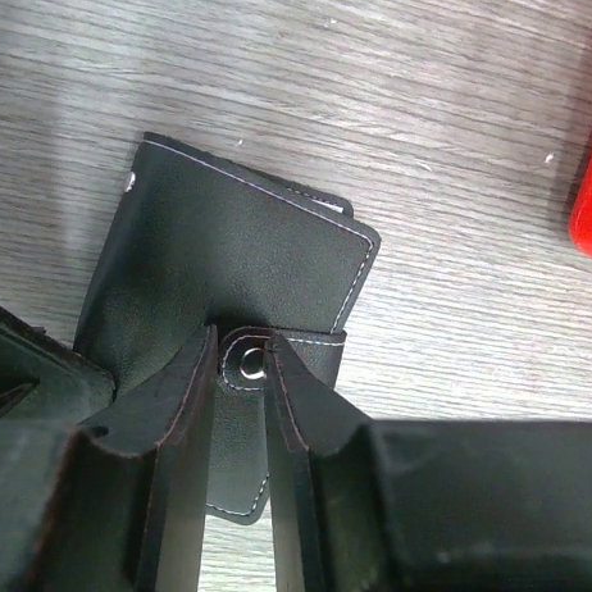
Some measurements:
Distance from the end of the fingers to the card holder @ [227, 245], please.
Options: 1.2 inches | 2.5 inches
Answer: 1.2 inches
